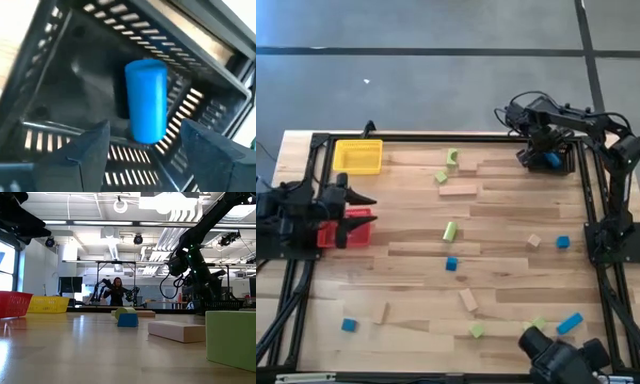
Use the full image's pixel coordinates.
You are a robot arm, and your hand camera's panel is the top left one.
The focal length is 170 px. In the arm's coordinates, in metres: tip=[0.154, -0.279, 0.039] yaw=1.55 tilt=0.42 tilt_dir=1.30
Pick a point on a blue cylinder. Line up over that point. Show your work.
Blue cylinder: at (147, 101)
Where the gripper would land: (121, 95)
Gap right in the image ≈ 0.013 m
Gap up in the image ≈ 0.002 m
Image right, in the arm's axes = (cos(yaw), sin(yaw)) = (cos(1.55), sin(1.55)) = (0.021, 1.000)
Image up, in the arm's axes = (-sin(yaw), cos(yaw)) = (-1.000, 0.021)
Move = gap right × image right + gap up × image up = 0.013 × (0.021, 1.000) + 0.002 × (-1.000, 0.021) = (-0.002, 0.013) m
New position = tip + move = (0.154, -0.279) + (-0.002, 0.013) = (0.152, -0.266) m
Length of the move = √((-0.002)² + 0.013²) = 0.013 m
Lined up to begin with (within 0.02 m)? 0.013 < 0.02, so yes
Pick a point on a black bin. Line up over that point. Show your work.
Black bin: at (63, 80)
Where the gripper would land: (121, 95)
Gap right in the image ≈ -0.043 m
Gap up in the image ≈ 0.021 m
Image right, in the arm's axes = (cos(yaw), sin(yaw)) = (cos(1.55), sin(1.55)) = (0.021, 1.000)
Image up, in the arm's axes = (-sin(yaw), cos(yaw)) = (-1.000, 0.021)
Move = gap right × image right + gap up × image up = -0.043 × (0.021, 1.000) + 0.021 × (-1.000, 0.021) = (-0.022, -0.043) m
New position = tip + move = (0.154, -0.279) + (-0.022, -0.043) = (0.132, -0.322) m
Length of the move = √((-0.022)² + (-0.043)²) = 0.048 m
Lined up to begin with (within 0.02 m)? 0.048 ≥ 0.02, so no
